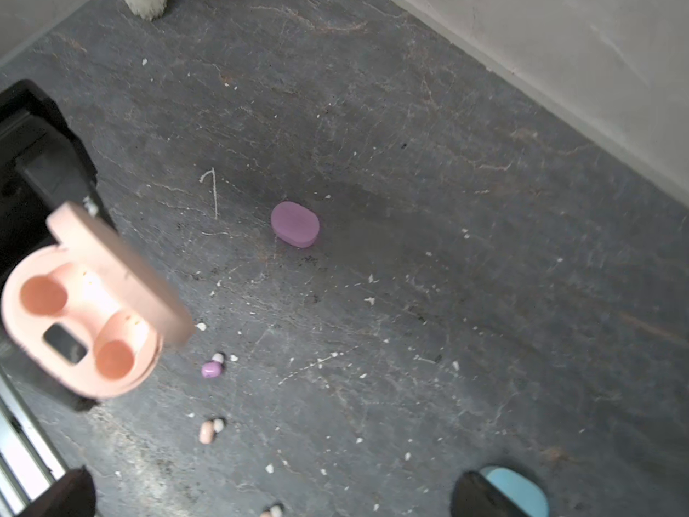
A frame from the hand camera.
For the spot at (438, 13) versus the spot at (198, 369), the deeper object is the spot at (438, 13).
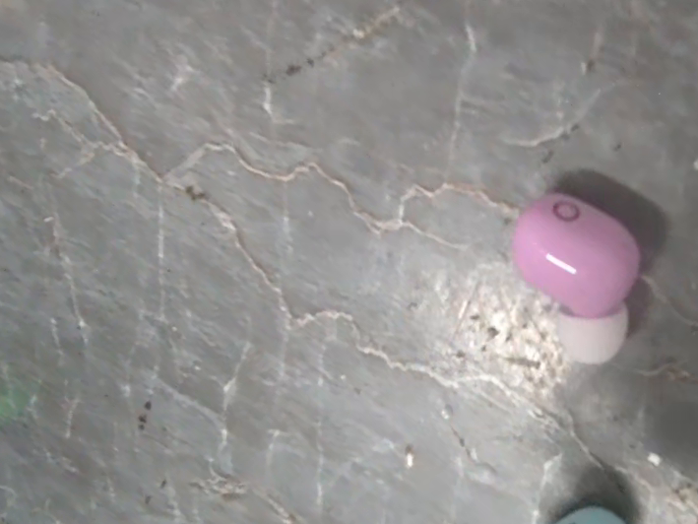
For the spot at (37, 388) versus the spot at (474, 267), the deeper object is the spot at (37, 388).
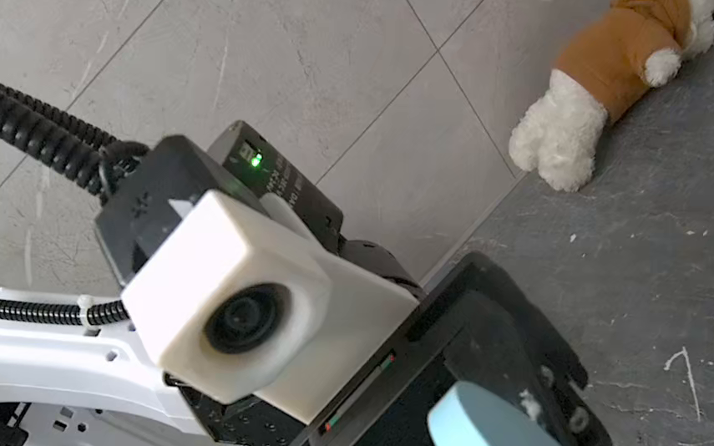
For the spot at (183, 357) versus the spot at (34, 28), the deeper object is the spot at (34, 28).
